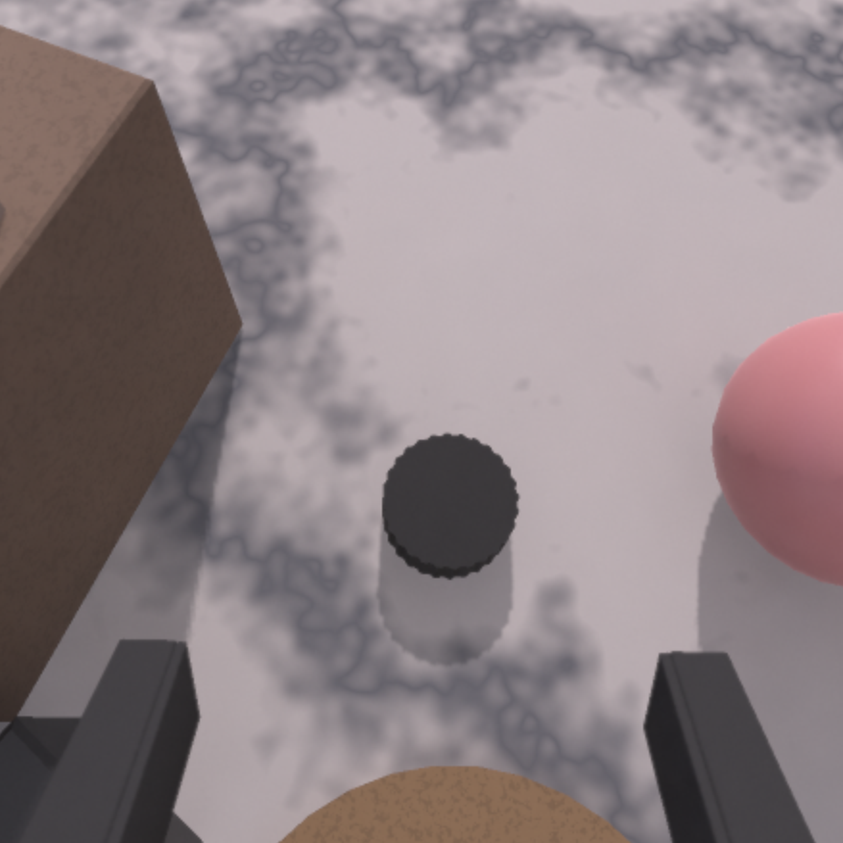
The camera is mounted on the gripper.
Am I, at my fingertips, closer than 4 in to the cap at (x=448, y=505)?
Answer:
yes
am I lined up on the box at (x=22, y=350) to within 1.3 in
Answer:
no
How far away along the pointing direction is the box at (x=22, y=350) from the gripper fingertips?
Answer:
3.2 cm
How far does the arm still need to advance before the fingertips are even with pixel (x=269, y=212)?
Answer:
13.8 cm
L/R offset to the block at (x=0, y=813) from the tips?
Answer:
left 6.7 cm
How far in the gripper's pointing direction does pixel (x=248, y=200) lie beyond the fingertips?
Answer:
14.1 cm
